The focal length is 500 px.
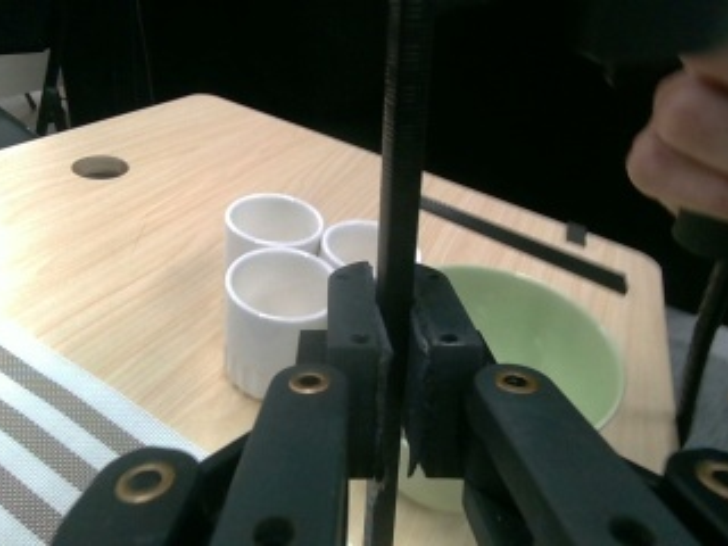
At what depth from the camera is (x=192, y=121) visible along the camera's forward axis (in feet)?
1.890

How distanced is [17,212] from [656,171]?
1.381ft

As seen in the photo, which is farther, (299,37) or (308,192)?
(299,37)

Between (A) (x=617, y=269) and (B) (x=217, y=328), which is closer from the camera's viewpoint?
(B) (x=217, y=328)

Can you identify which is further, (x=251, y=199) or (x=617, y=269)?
(x=617, y=269)

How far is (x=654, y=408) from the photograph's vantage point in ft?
1.139

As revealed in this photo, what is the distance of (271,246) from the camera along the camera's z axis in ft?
0.936

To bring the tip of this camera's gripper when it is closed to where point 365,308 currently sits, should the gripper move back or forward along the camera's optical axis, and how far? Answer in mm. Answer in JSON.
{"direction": "back", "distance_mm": 25}

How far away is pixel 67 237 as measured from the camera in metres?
0.360

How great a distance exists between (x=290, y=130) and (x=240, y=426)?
0.438m

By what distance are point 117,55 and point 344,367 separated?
1.575m

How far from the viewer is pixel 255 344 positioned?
0.825ft

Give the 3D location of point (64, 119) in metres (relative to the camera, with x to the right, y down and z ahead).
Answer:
(-0.612, -0.314, 0.970)

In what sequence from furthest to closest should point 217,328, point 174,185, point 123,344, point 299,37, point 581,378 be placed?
point 299,37 → point 174,185 → point 217,328 → point 123,344 → point 581,378

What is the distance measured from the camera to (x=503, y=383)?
74 mm

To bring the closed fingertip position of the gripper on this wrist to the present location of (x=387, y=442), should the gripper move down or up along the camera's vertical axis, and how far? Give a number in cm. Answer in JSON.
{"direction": "down", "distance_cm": 2.4}

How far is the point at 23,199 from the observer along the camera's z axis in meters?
0.386

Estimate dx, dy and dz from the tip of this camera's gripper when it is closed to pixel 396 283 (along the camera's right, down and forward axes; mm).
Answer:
(2, -6, -28)

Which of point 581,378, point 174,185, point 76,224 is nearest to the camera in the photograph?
point 581,378

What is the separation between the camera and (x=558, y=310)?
0.879 ft

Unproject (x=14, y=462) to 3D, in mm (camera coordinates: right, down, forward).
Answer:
(-164, 89, 222)

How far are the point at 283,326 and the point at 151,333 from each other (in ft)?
0.370

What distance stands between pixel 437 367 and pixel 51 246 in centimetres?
36.4

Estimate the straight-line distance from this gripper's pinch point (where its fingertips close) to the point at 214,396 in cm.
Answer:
19.5

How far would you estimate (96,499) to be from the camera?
2.05 inches

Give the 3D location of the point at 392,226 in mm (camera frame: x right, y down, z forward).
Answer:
(5, -8, 82)

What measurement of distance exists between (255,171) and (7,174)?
22.1cm
